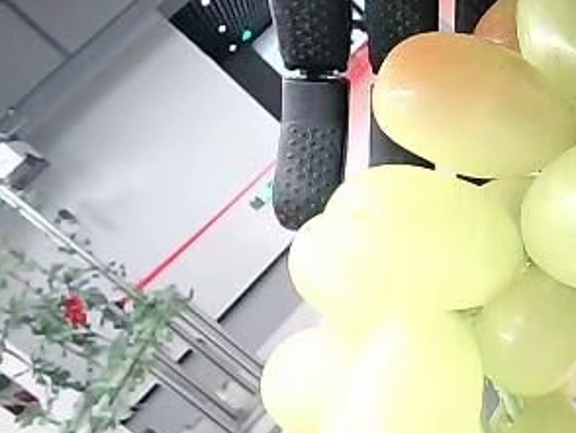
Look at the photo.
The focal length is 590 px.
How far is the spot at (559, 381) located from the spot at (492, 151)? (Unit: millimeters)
About 33 millimeters.

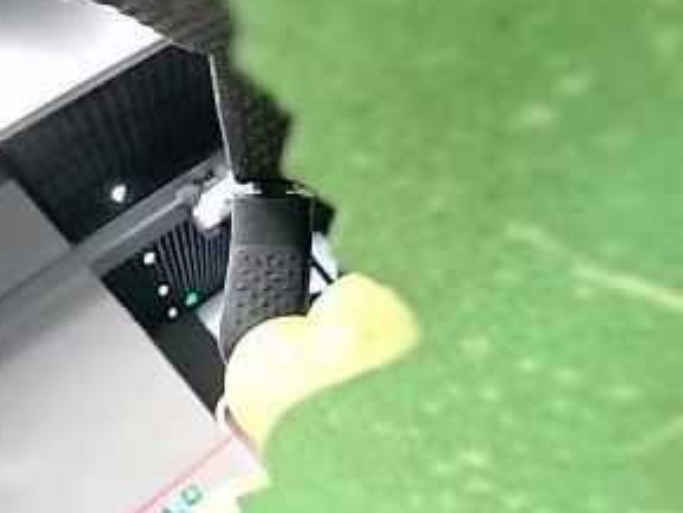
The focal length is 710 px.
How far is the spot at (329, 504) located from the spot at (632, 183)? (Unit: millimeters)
About 47 millimeters.

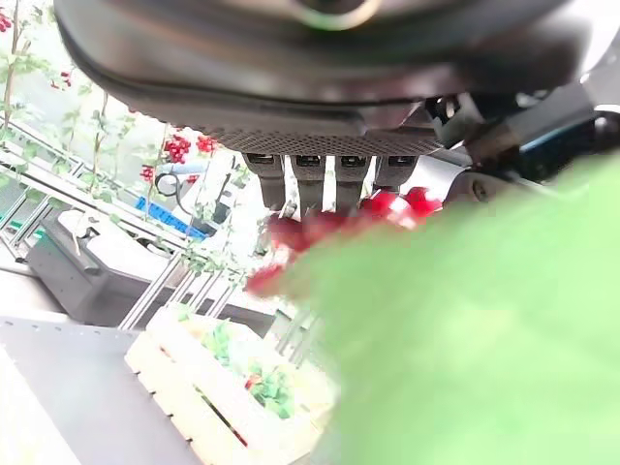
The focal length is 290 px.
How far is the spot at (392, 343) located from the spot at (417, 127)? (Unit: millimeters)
About 57 millimeters.

